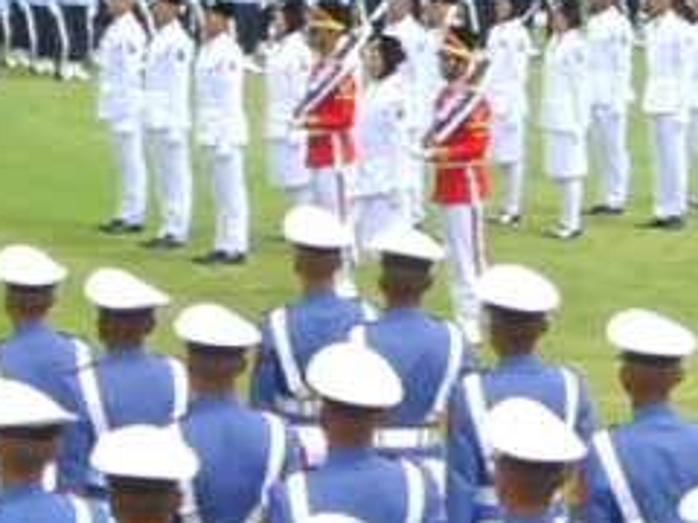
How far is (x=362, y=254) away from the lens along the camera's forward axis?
16502 millimetres

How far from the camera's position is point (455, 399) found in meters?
7.66

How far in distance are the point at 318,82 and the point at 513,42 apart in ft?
8.32

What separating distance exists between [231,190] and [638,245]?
2.51 m

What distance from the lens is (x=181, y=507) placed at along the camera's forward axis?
7047 mm

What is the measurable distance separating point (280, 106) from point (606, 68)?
2.30 m

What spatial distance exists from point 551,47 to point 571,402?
32.5 ft

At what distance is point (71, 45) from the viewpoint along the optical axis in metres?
24.5

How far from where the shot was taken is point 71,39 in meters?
24.5

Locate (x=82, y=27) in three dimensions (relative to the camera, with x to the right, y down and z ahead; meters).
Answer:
(-2.25, -1.98, 24.65)

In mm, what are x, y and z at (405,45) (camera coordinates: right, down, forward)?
(328, -1254, 16796)

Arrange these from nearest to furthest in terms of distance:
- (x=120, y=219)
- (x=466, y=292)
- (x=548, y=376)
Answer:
(x=548, y=376) < (x=466, y=292) < (x=120, y=219)

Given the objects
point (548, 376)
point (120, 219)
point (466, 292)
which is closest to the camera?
point (548, 376)

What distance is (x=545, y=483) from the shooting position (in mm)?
5919

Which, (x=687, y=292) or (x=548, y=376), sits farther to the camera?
(x=687, y=292)

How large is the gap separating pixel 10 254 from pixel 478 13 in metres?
17.5

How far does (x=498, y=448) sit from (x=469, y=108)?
8.74 m

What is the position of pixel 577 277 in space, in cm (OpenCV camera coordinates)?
(127, 9, 1615)

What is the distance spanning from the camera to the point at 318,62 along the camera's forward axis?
15821 millimetres

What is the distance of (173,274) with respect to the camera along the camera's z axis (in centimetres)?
1615

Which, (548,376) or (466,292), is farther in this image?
(466,292)

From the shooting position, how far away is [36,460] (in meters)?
6.25
